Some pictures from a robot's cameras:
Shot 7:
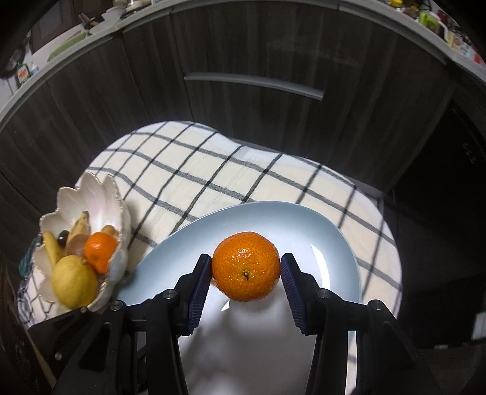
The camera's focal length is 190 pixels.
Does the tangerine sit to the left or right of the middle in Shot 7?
left

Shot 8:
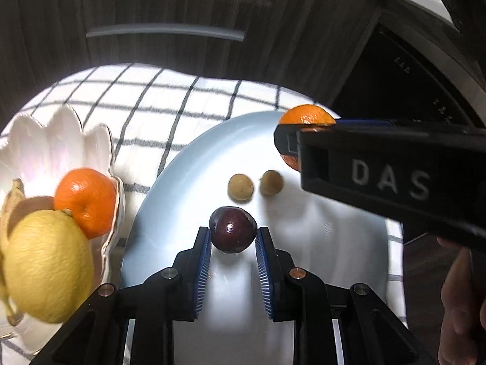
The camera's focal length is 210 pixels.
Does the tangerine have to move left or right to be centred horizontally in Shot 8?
right

